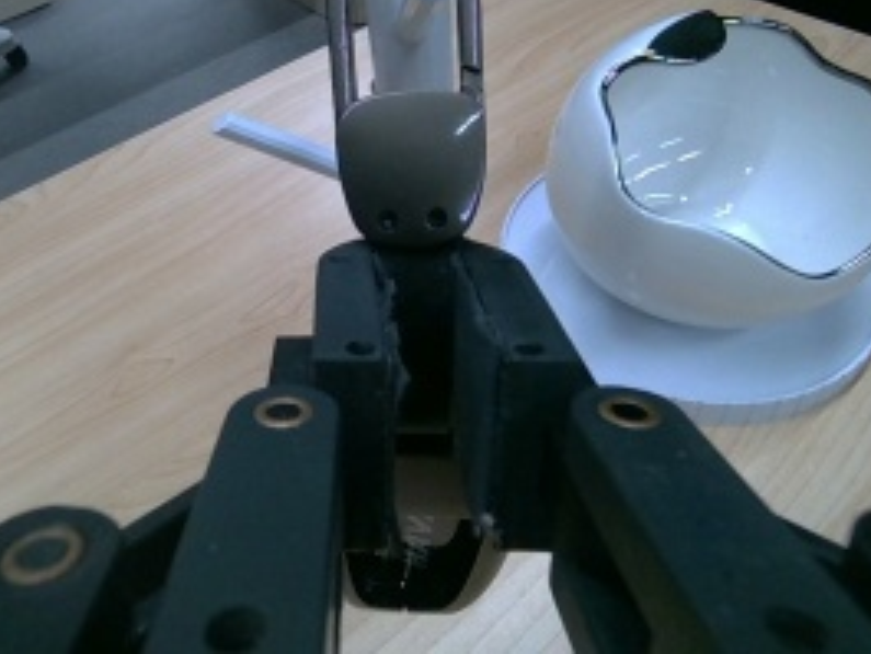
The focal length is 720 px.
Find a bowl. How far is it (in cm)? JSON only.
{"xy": [731, 175], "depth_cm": 33.2}
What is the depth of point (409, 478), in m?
0.112
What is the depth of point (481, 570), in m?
0.116
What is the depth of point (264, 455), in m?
0.066
